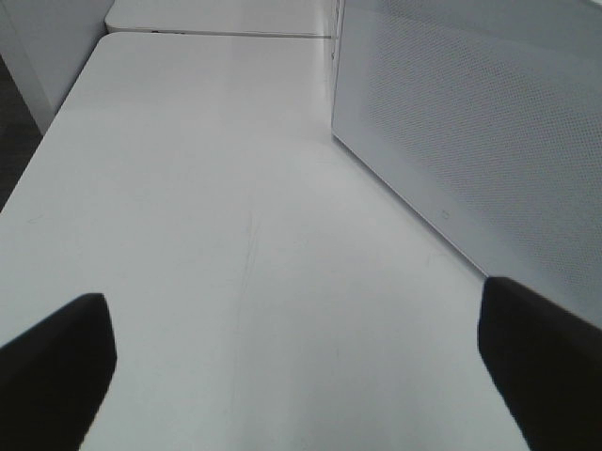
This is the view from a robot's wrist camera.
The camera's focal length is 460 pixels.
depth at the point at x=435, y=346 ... 15.4 inches
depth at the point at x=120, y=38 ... 28.1 inches
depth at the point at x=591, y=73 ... 10.7 inches
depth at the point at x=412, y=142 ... 17.1 inches
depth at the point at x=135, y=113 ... 23.4 inches
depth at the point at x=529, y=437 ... 4.0 inches
